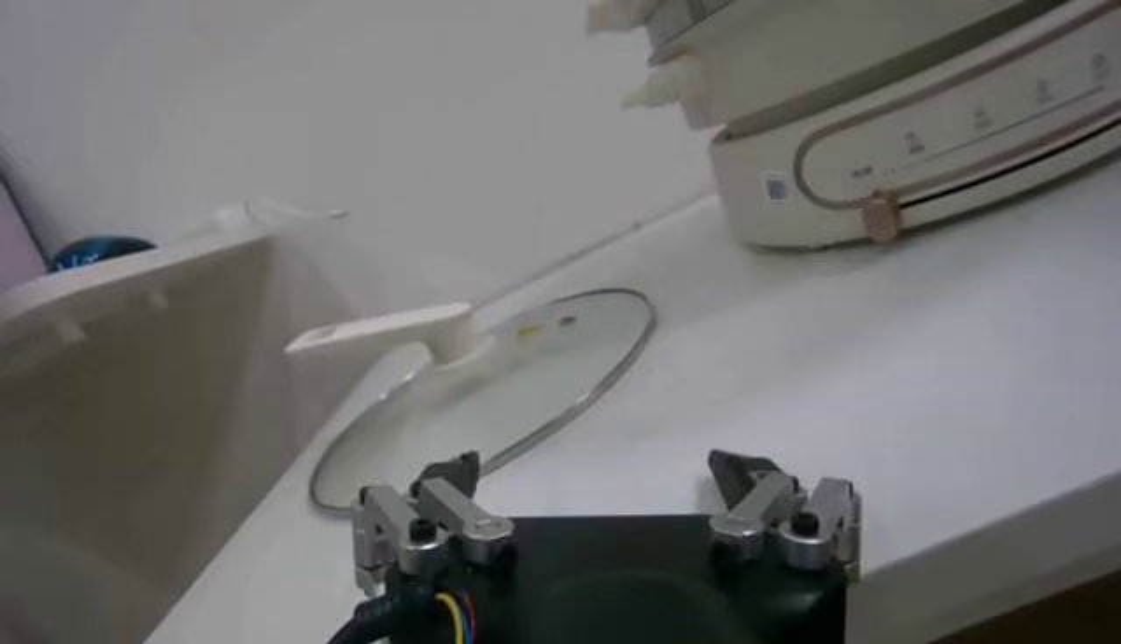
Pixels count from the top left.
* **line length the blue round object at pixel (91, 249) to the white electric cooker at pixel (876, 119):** 64.5 centimeters
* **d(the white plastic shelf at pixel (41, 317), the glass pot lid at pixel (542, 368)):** 38.2 centimeters
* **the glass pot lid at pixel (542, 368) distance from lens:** 41.9 centimeters
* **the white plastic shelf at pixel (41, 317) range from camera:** 43.1 centimeters
